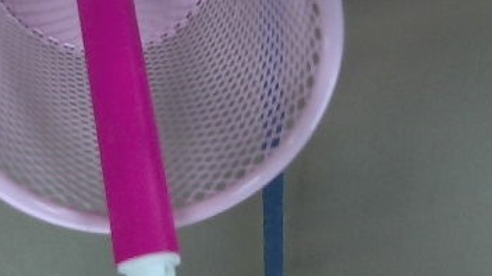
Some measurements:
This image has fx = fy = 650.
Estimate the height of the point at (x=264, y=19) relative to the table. Its height is 6.1 cm.
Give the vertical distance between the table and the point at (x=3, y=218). Its height is 0.0 cm.
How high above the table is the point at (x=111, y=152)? It's 9.6 cm up.
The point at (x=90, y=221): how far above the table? Its height is 9.9 cm.
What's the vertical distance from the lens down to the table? It's 22.3 cm up.
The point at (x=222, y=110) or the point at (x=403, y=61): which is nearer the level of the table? The point at (x=403, y=61) is lower.
